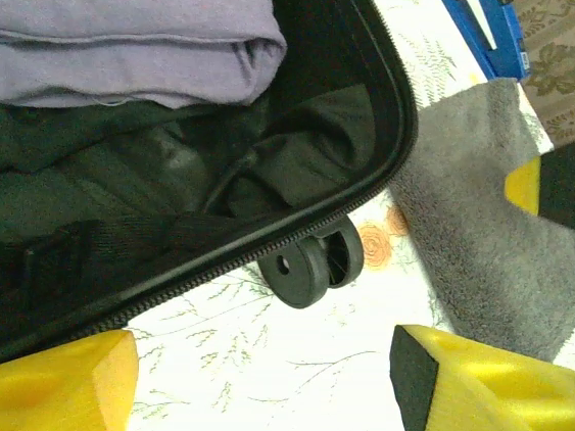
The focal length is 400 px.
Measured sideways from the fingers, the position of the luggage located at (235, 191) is 0.014 m left.
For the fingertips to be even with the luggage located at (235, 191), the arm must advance 0.107 m.
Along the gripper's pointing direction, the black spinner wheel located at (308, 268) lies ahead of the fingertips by 0.111 m.
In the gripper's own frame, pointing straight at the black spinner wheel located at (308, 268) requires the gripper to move down.
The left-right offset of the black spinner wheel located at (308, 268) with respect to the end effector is 0.025 m right.
